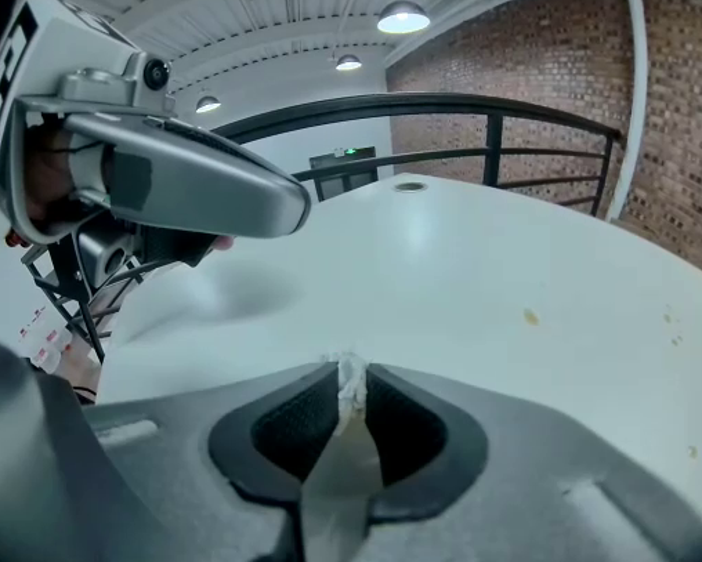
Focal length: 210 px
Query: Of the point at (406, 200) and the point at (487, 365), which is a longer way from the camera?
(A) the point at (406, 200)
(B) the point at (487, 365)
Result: A
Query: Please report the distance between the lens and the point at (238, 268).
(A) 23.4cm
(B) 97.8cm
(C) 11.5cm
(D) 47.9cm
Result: A
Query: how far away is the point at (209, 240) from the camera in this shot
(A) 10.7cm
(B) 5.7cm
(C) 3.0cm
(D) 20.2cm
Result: A
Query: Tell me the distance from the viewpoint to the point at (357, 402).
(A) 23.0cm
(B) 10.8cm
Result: B
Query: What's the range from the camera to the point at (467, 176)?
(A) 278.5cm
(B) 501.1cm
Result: A
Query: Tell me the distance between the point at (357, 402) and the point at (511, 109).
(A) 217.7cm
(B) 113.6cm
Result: B
